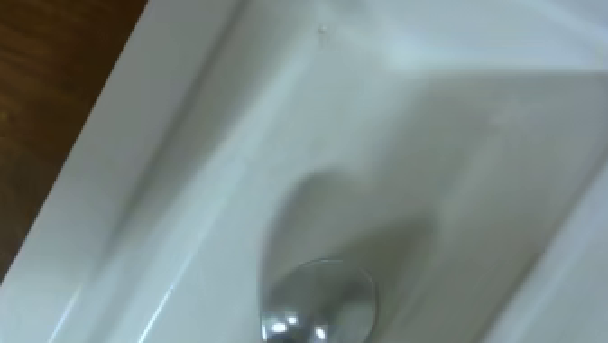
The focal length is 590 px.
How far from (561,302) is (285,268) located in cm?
7.0

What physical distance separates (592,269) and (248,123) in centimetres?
9.5

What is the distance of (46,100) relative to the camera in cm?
17.0

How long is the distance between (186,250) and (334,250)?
4.1 centimetres

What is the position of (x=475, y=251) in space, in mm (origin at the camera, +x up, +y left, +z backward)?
(-21, -43, -159)

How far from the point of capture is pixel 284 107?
16.5 cm

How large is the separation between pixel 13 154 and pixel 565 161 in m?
0.152

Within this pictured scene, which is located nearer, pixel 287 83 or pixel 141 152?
pixel 141 152

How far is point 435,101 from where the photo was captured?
16.2 centimetres

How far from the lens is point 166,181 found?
128mm

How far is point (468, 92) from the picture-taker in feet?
0.526

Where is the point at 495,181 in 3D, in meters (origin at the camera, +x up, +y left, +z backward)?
(-0.003, -0.047, -0.159)

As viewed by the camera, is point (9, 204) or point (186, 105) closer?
point (186, 105)

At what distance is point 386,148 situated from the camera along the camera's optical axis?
16.4 cm

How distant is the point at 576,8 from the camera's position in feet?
0.392

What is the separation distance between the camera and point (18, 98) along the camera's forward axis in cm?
17.1

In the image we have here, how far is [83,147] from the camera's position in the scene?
120 millimetres

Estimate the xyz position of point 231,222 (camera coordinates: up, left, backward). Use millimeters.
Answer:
(-15, 21, -165)

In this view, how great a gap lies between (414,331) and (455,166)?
0.045m
